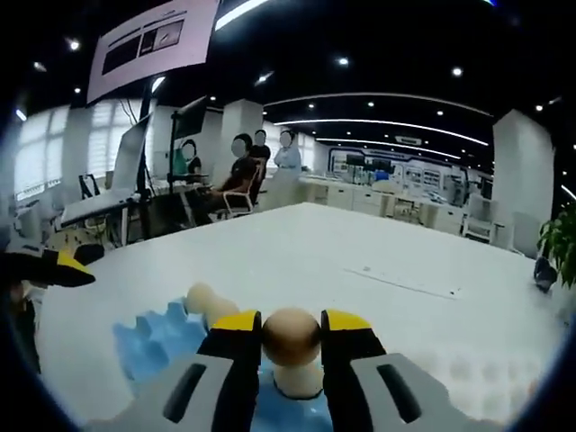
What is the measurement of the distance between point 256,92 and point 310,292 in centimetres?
465.5

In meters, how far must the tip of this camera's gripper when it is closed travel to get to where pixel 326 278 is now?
0.223

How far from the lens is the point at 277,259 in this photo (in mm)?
399

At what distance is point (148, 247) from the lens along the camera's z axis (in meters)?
0.382

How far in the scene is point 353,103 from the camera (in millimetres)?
3767

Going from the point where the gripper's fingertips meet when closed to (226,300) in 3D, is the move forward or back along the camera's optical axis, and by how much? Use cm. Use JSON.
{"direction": "forward", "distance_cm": 5.6}

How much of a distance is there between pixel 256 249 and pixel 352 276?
22.7 cm

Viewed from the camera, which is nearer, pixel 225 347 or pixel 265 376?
pixel 225 347

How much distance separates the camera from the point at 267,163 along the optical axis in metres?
3.509

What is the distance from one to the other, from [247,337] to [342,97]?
4678mm

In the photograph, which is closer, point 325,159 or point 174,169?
point 174,169

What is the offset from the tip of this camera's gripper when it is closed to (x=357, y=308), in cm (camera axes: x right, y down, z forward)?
(9.0, 7.4, 12.7)

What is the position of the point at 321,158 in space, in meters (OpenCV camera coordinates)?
(0.940, -1.969, 5.555)

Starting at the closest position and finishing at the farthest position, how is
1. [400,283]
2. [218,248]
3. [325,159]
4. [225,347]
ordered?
[225,347]
[400,283]
[218,248]
[325,159]

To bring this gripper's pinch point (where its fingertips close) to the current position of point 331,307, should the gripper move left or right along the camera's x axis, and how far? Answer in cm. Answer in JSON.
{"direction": "right", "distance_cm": 4.9}

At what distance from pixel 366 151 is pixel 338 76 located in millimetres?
2656

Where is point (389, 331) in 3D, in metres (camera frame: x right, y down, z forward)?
(0.133, 0.148, 0.202)

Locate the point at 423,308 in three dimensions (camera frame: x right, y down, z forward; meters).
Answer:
(0.222, 0.143, 0.238)

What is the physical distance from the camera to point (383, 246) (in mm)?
505

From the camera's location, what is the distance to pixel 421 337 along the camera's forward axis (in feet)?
0.583

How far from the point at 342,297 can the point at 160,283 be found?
310mm

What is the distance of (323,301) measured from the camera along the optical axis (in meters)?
0.275

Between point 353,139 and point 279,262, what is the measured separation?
572.6 cm

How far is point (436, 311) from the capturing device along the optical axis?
0.730ft

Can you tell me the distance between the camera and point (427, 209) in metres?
2.187

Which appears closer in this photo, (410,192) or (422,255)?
(422,255)

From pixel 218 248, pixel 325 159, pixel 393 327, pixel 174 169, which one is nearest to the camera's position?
pixel 393 327
